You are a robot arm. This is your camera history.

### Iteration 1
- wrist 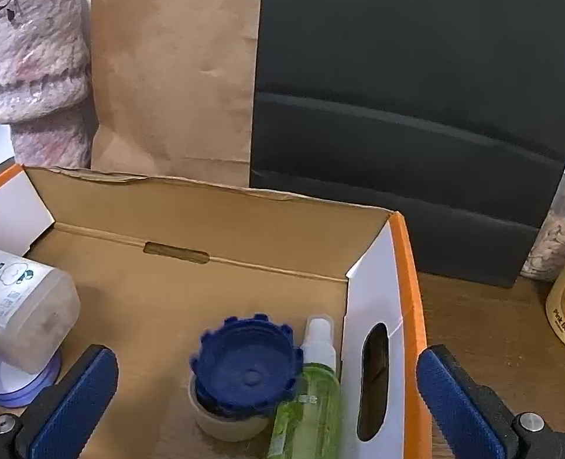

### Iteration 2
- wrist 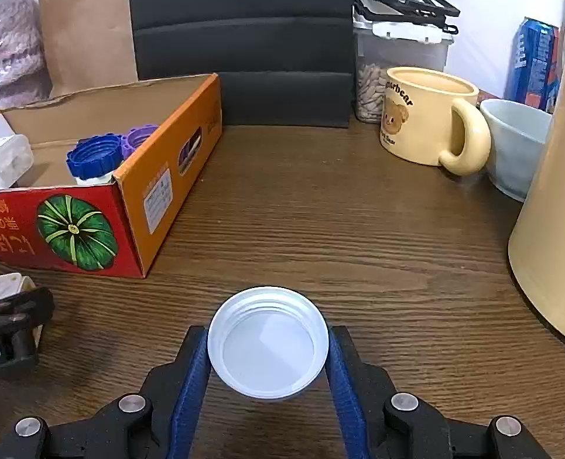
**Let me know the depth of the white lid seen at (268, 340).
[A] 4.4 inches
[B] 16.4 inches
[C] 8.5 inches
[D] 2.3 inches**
A

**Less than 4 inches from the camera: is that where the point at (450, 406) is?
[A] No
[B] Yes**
A

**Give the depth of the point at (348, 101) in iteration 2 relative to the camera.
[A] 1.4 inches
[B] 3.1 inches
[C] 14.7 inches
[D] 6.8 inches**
C

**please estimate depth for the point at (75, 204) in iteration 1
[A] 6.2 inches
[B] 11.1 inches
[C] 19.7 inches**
B

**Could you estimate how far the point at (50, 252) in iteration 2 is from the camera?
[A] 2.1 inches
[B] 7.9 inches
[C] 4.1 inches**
B

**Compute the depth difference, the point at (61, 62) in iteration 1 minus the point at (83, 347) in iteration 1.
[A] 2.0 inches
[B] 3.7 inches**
B

